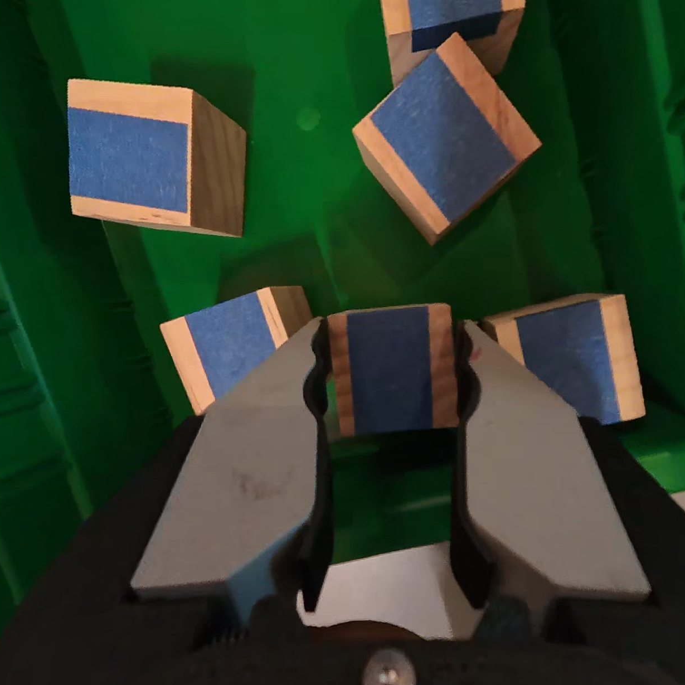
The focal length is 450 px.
the green bin at [102, 4] depth from viewpoint ... 184 mm
the surface at [541, 96] depth from viewpoint ... 157 mm
the surface at [572, 170] depth from viewpoint ... 157 mm
the surface at [129, 450] depth from viewpoint ... 174 mm
the surface at [448, 626] depth from viewpoint ... 189 mm
the surface at [487, 215] depth from viewpoint ... 165 mm
the surface at [204, 202] distance from viewpoint ... 153 mm
estimated depth of the surface at [565, 261] ... 161 mm
